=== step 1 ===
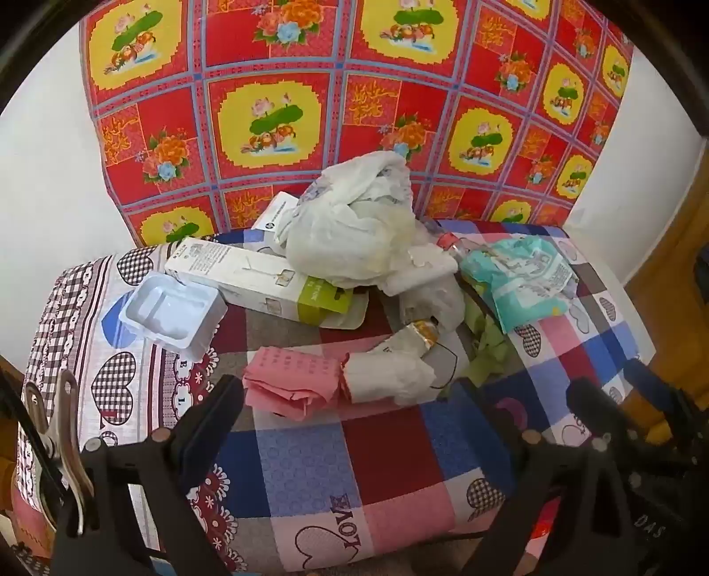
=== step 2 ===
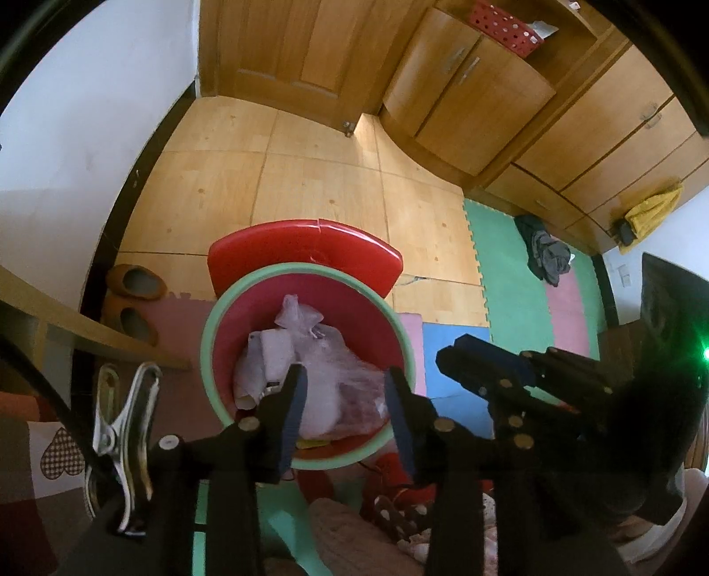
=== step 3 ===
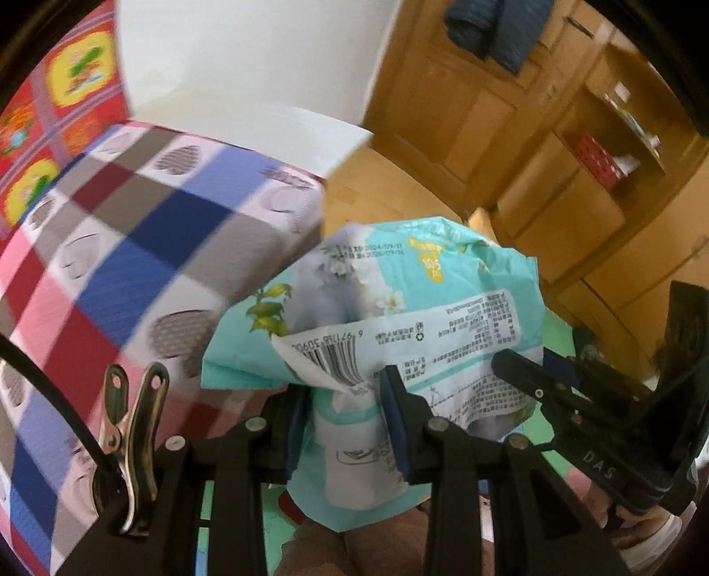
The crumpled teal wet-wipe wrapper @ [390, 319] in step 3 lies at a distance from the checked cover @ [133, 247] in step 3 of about 21.4 cm.
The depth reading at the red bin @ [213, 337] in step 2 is 26.6 cm.
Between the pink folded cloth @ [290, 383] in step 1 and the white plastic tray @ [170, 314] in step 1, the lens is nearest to the pink folded cloth.
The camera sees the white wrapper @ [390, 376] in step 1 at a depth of 21.3 cm.
